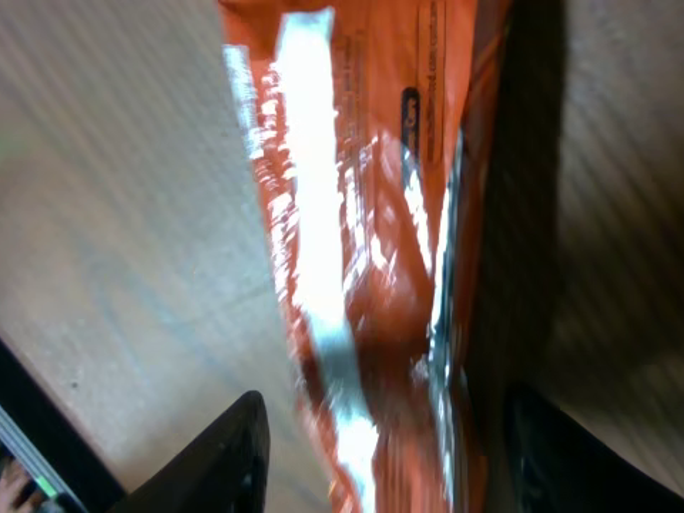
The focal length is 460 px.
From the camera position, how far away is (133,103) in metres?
0.126

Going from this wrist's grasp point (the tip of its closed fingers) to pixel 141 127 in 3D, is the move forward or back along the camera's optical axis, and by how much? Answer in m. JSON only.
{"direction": "forward", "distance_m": 0.034}

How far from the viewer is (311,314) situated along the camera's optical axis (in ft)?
0.308

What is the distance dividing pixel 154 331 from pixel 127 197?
0.183 ft

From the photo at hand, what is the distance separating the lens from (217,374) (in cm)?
16.7

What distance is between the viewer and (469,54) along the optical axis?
67mm

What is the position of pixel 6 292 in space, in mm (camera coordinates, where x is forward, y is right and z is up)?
(249, -173, -19)

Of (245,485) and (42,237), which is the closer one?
(245,485)

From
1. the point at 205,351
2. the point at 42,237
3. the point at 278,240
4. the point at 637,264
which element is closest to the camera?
the point at 637,264

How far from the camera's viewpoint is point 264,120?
0.280 feet

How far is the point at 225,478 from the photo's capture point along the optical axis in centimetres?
6.7

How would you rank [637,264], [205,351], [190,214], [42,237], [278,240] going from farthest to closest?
1. [42,237]
2. [205,351]
3. [190,214]
4. [278,240]
5. [637,264]

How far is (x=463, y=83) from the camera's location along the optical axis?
0.068 meters

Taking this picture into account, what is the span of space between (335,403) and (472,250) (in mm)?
44

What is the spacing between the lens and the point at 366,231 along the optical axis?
0.082 meters

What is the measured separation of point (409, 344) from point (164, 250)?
0.310 feet

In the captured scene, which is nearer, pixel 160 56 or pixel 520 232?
pixel 520 232

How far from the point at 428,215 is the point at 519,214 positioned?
1.7cm

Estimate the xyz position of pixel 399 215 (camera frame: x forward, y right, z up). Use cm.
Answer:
(7.9, 1.0, 0.7)

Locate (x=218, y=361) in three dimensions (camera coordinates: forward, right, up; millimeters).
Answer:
(163, -42, -36)

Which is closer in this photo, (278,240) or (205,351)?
(278,240)

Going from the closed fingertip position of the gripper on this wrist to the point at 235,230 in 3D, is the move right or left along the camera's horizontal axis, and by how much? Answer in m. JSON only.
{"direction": "left", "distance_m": 0.035}

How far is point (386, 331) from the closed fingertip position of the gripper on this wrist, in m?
0.021

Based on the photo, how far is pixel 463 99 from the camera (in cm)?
6.9

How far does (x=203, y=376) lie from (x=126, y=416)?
0.091 m

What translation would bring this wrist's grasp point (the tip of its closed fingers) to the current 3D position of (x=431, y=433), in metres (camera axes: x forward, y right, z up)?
(-0.001, 0.012, -0.002)

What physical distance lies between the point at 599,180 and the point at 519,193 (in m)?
0.013
